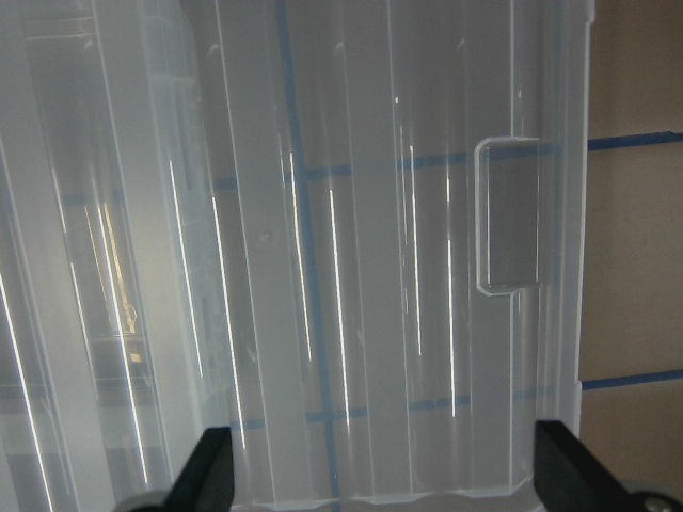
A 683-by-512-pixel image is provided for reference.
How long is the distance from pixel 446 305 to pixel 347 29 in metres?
0.264

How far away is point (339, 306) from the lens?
471mm

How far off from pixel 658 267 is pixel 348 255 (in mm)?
302

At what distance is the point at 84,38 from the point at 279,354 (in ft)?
1.051

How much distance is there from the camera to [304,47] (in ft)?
1.377

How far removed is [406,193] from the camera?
0.452 m

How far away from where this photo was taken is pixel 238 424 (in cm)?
49.2

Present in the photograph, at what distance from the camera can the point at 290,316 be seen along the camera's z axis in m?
0.471

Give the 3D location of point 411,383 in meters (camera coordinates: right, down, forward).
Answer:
(0.067, 0.127, 0.493)

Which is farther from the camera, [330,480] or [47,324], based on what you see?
[330,480]

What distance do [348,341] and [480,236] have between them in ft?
0.527

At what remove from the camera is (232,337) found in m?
0.472

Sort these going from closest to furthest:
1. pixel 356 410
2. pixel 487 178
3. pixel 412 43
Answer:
pixel 412 43 → pixel 487 178 → pixel 356 410

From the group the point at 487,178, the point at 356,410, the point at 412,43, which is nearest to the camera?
the point at 412,43

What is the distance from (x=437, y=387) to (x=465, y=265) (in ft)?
0.419

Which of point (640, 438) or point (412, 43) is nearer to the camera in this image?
point (412, 43)

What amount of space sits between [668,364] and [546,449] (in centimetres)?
46.3

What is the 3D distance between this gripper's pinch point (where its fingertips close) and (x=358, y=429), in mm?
360

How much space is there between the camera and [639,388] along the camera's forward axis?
50.8cm

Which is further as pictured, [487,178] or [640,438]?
[640,438]

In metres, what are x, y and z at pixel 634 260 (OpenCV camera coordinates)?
(0.280, 0.005, 0.477)

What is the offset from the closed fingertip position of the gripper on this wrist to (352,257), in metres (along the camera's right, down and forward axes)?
(-0.003, -0.056, 0.302)

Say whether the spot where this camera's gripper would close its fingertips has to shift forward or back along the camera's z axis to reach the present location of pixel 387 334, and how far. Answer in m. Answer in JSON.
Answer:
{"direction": "forward", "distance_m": 0.320}

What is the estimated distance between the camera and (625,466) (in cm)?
52.8

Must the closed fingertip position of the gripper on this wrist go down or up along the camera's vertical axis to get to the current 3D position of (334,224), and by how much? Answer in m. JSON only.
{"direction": "up", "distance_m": 0.087}

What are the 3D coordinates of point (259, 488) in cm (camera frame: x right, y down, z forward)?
(-8.6, 23.7, 50.6)

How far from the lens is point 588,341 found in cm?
49.4
